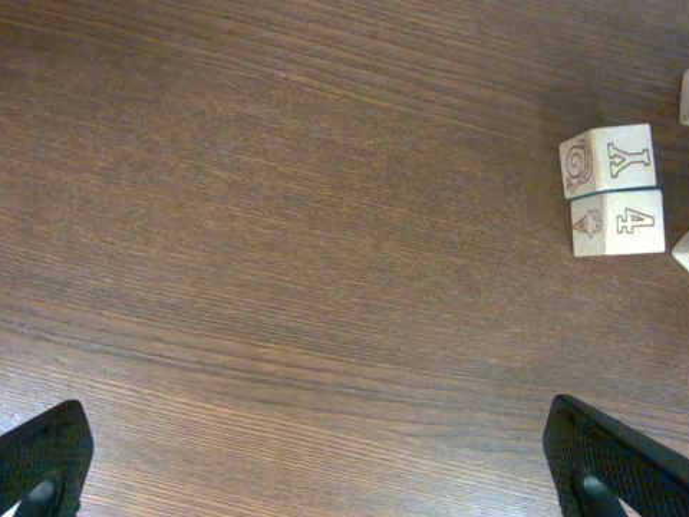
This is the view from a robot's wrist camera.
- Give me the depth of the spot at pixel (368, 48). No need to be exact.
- Maybe 0.26 metres.
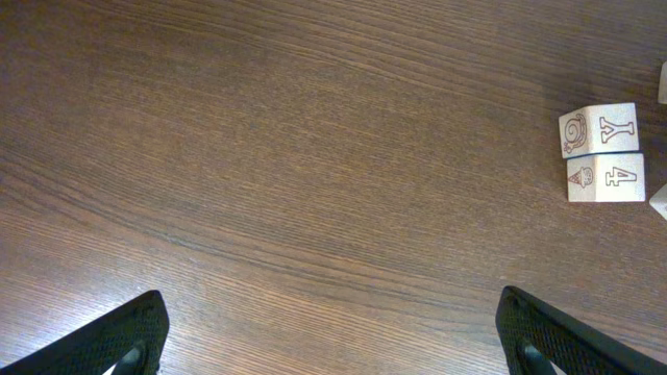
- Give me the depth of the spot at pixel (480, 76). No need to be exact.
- Maybe 0.25 metres.
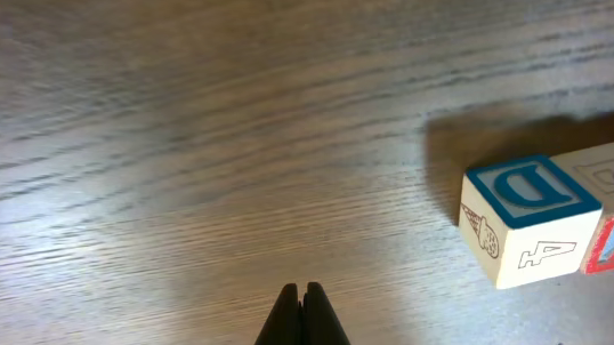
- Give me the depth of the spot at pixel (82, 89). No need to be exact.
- Maybe 0.10 metres.
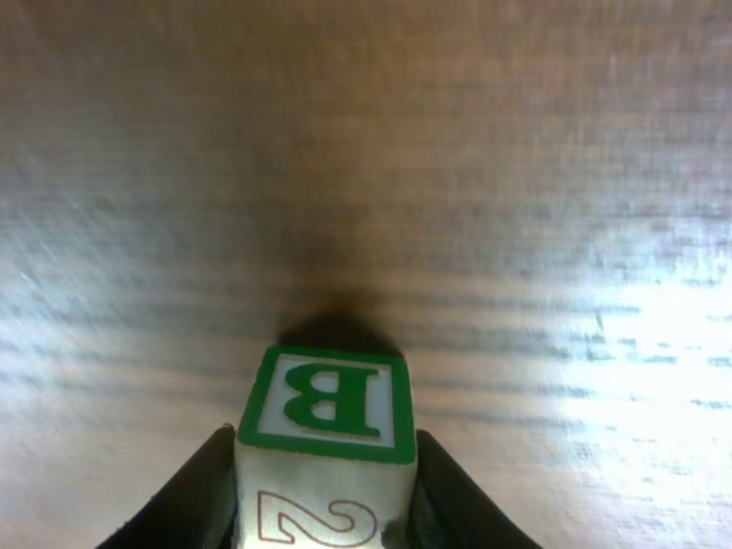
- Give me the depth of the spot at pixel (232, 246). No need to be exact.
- Maybe 0.09 metres.
